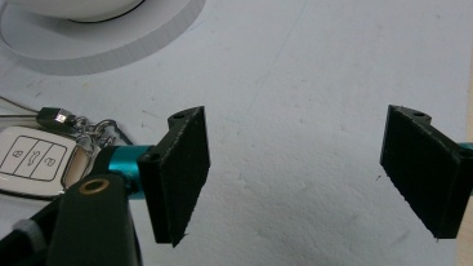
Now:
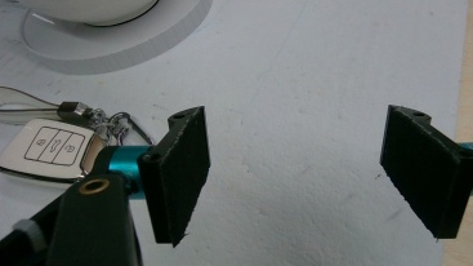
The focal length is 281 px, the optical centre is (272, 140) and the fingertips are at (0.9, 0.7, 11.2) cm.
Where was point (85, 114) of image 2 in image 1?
[67, 122]
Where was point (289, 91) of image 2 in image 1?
[289, 98]
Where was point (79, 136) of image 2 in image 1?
[60, 147]
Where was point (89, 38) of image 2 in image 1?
[73, 35]
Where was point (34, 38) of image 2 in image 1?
[12, 34]
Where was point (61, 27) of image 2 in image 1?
[42, 23]
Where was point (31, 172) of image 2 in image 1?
[6, 188]
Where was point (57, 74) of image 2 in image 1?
[37, 74]
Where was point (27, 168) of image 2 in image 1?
[3, 183]
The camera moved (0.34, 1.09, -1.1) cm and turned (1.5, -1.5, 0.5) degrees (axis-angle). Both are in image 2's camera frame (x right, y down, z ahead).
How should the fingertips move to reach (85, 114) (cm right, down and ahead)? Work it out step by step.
Same point in image 1: (67, 122)
Lens distortion: small
Without the rotation = (67, 122) rotated by (-1.5, 1.5, -0.5) degrees = (78, 131)
Parallax in y = 131 - 114 = 17 px
Pixels from centre = 131 - 140 = -9 px
Depth = (focal length * move down - pixels from centre * move ahead) / parallax = (281 * 1.09 - (-9) * (-1.1)) / 17 = (306.29 - 9.9) / 17 = 296.39 / 17 = 17.4 cm
Right of the camera = (x - centre x) * depth / focal length = (85 - 272) * 17.4 / 281 = -11.6 cm
Down from the camera = (y - centre y) * depth / focal length = (114 - 140) * 17.4 / 281 = -1.6 cm
From the fingertips = (right, down, depth) - fingertips = (-11.6, -1.6, 17.4) - (0.9, 0.7, 11.2) = (-12.5, -2.3, 6.2) cm
If I closed now, would that point be between the fingertips? no
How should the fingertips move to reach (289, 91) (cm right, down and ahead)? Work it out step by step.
Same point in image 1: (289, 98)
Lens distortion: small
Without the rotation = (289, 98) rotated by (-1.5, 1.5, -0.5) degrees = (296, 105)
Parallax in y = 105 - 91 = 14 px
Pixels from centre = 105 - 140 = -35 px
Depth = (focal length * move down - pixels from centre * move ahead) / parallax = (281 * 1.09 - (-35) * (-1.1)) / 14 = (306.29 - 38.5) / 14 = 267.79 / 14 = 19.1 cm
Right of the camera = (x - centre x) * depth / focal length = (289 - 272) * 19.1 / 281 = 1.2 cm
Down from the camera = (y - centre y) * depth / focal length = (91 - 140) * 19.1 / 281 = -3.3 cm
From the fingertips = (right, down, depth) - fingertips = (1.2, -3.3, 19.1) - (0.9, 0.7, 11.2) = (0.3, -4.0, 7.9) cm
If I closed now, would that point be between the fingertips? no
